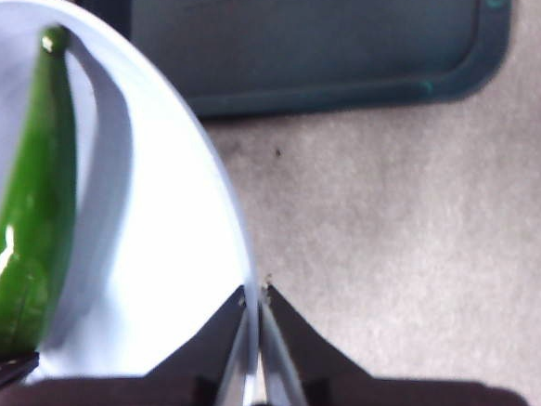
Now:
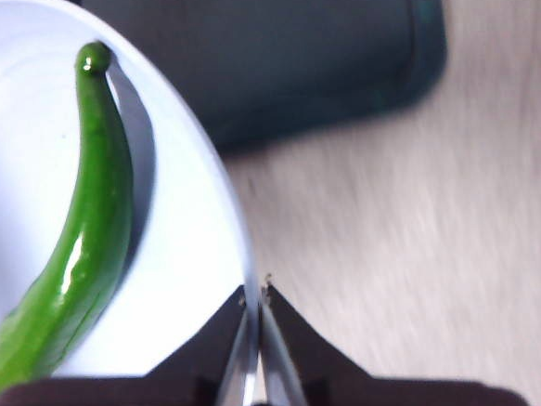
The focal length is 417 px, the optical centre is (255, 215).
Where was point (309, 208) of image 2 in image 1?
[334, 184]
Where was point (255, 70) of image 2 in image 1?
[303, 36]
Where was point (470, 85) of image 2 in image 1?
[521, 81]
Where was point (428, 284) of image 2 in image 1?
[444, 276]
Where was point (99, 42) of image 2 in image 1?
moved
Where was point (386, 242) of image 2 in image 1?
[408, 228]
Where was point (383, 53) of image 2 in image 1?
[439, 36]
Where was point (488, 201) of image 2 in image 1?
[520, 200]
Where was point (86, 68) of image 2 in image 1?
moved
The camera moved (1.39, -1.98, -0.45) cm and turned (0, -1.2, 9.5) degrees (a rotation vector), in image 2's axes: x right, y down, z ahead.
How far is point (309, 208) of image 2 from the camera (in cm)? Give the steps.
In image 1: (334, 184)
Lens distortion: small
Corrected for the turn = (334, 184) rotated by (0, 1.2, -9.5) degrees = (337, 170)
Parallax in y = 170 - 208 = -38 px
Pixels from centre = 170 - 215 = -45 px
Depth = (focal length × move down - pixels from centre × move ahead) / parallax = (417 × (-1.98) - (-45) × (-0.45)) / (-38) = (-825.66 - 20.25) / (-38) = -845.91 / (-38) = 22.3 cm
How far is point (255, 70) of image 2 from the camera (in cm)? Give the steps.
In image 1: (303, 36)
Lens distortion: small
Corrected for the turn = (303, 36) rotated by (0, 1.2, -9.5) degrees = (282, 29)
Parallax in y = 29 - 70 = -41 px
Pixels from centre = 29 - 215 = -186 px
Depth = (focal length × move down - pixels from centre × move ahead) / parallax = (417 × (-1.98) - (-186) × (-0.45)) / (-41) = (-825.66 - 83.7) / (-41) = -909.36 / (-41) = 22.2 cm
